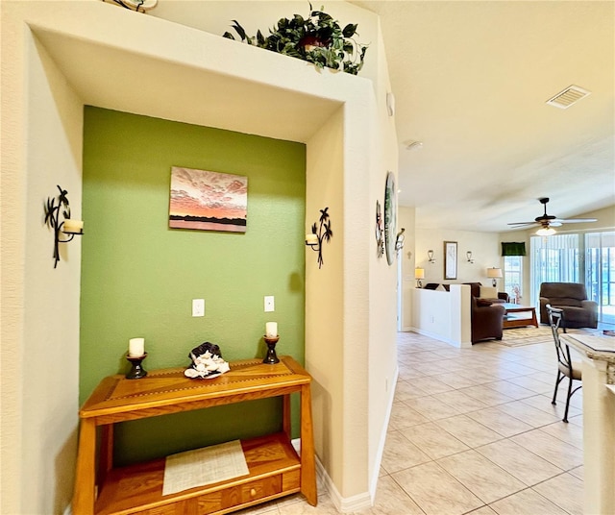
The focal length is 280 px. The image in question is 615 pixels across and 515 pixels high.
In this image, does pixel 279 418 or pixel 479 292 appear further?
pixel 479 292

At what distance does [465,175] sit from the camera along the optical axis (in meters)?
4.79

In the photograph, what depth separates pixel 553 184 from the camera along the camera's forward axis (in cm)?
559

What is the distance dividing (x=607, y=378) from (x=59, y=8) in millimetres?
2834

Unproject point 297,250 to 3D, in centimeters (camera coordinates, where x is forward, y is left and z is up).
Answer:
(217, 8, 6)

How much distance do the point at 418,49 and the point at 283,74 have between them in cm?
138

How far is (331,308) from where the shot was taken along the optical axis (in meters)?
1.78

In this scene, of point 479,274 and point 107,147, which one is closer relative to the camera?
point 107,147

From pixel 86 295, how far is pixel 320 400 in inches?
62.0

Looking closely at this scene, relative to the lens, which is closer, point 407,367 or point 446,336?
point 407,367

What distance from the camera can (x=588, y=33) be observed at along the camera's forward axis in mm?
2160

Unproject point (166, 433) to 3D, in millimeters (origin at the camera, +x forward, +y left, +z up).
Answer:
(1814, 901, -1128)

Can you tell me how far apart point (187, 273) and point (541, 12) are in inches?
118

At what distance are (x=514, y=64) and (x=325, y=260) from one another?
2.41 metres

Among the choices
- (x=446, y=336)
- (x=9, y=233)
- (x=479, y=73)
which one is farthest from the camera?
(x=446, y=336)

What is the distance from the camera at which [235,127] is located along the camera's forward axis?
1933mm

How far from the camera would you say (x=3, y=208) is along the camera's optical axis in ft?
3.52

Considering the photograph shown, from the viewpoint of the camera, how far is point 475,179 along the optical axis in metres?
4.98

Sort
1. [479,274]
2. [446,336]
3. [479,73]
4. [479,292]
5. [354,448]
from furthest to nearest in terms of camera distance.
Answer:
[479,274]
[479,292]
[446,336]
[479,73]
[354,448]

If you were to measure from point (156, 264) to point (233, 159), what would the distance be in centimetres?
89

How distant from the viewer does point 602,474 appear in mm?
1299

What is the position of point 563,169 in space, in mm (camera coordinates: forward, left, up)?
(4895, -4420, 1518)

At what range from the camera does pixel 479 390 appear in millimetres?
3277
